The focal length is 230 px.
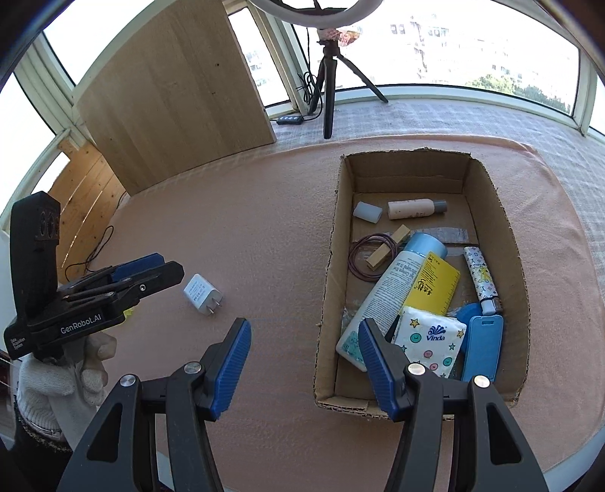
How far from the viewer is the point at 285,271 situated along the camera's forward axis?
0.28 m

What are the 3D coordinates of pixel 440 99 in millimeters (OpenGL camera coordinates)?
(318, 379, -372)

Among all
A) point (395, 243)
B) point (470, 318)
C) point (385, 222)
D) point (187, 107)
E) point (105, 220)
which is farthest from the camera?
point (105, 220)

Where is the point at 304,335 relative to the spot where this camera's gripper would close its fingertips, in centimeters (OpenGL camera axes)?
(0.0, -3.8, -10.3)

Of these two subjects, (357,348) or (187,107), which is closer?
(357,348)

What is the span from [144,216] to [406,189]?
573mm

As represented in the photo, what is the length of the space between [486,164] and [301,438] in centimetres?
43.9

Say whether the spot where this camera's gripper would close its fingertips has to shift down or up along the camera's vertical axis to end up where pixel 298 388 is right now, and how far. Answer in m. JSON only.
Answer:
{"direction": "down", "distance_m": 0.087}

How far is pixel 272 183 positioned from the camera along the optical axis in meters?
0.36

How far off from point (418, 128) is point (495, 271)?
30.1 cm

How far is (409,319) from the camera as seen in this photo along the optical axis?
153 millimetres

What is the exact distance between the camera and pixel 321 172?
34.0 centimetres

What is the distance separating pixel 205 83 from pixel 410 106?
0.42 m

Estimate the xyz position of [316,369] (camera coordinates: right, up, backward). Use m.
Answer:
(0.009, -0.074, -0.151)

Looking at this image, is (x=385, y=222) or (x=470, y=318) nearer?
(x=470, y=318)

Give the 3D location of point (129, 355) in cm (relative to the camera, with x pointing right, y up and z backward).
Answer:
(-29.6, -15.8, -29.2)

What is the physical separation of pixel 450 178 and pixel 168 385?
0.32 metres

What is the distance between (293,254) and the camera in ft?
0.93

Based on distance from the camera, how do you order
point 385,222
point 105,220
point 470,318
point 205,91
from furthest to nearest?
point 105,220 > point 205,91 > point 385,222 > point 470,318

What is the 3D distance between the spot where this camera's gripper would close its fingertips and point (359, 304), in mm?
109

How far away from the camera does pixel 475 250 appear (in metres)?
0.20

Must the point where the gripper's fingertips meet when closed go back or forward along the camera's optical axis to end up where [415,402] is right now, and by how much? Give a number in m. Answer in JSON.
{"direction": "back", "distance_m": 0.071}

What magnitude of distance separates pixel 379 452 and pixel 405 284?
6.30 inches

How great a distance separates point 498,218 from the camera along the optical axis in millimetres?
165

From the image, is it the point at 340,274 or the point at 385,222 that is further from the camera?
the point at 385,222

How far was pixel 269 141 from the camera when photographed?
0.43 meters

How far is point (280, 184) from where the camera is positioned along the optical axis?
1.165 ft
